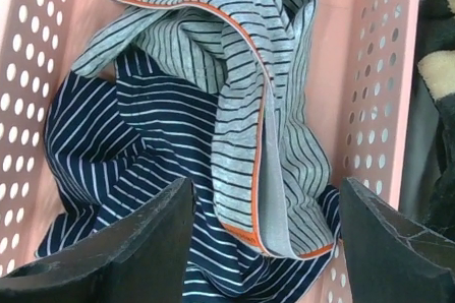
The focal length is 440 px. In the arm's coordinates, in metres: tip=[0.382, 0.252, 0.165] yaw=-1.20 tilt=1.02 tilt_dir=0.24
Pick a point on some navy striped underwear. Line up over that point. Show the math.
Navy striped underwear: pixel (115, 147)
Spot straight below the gripper: (239, 187)
Gap right in the image ≈ -0.066 m
Gap up in the image ≈ 0.024 m
Image right, in the arm's axes = (cos(yaw), sin(yaw)) = (cos(-1.20), sin(-1.20)) = (0.362, -0.932)
Image up, in the arm's axes = (-sin(yaw), cos(yaw)) = (0.932, 0.362)
Move = gap right · image right + gap up · image up = -0.066 · (0.362, -0.932) + 0.024 · (0.932, 0.362) = (-0.002, 0.070) m
New position = tip + move = (0.382, 0.252) + (-0.002, 0.070) = (0.380, 0.322) m
Distance to move = √((-0.002)² + 0.070²) = 0.070 m
Lined up to begin with (within 0.02 m)? 0.070 ≥ 0.02, so no
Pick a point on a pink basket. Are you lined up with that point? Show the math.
Pink basket: pixel (371, 45)
Spot straight below the gripper: (239, 187)
Gap right in the image ≈ 0.093 m
Gap up in the image ≈ 0.094 m
Image right, in the arm's axes = (cos(yaw), sin(yaw)) = (cos(-1.20), sin(-1.20)) = (0.362, -0.932)
Image up, in the arm's axes = (-sin(yaw), cos(yaw)) = (0.932, 0.362)
Move = gap right · image right + gap up · image up = 0.093 · (0.362, -0.932) + 0.094 · (0.932, 0.362) = (0.121, -0.053) m
New position = tip + move = (0.382, 0.252) + (0.121, -0.053) = (0.503, 0.199) m
Distance to move = √(0.121² + (-0.053)²) = 0.132 m
Lined up (within 0.02 m)? 0.132 ≥ 0.02, so no
